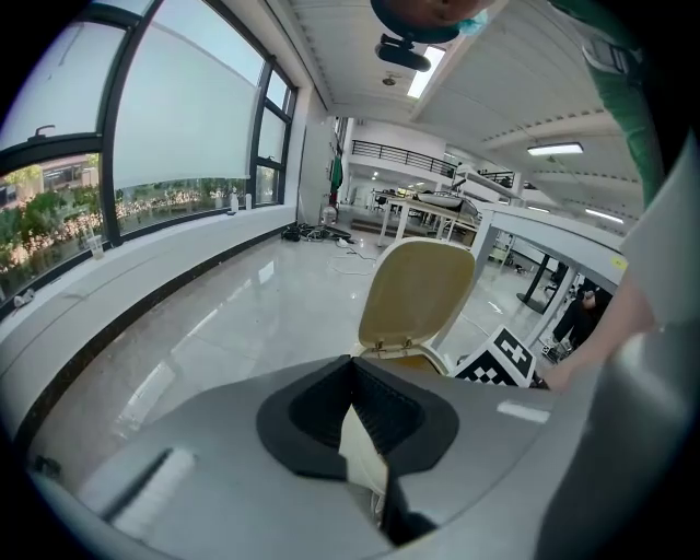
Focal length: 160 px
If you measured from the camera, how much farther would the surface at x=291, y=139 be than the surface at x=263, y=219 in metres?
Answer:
0.38
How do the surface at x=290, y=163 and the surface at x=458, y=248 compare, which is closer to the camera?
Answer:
surface at x=458, y=248
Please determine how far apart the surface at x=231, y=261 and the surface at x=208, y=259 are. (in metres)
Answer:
0.23
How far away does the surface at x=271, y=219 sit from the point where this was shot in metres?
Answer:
2.09
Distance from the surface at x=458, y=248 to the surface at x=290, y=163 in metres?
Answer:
3.18
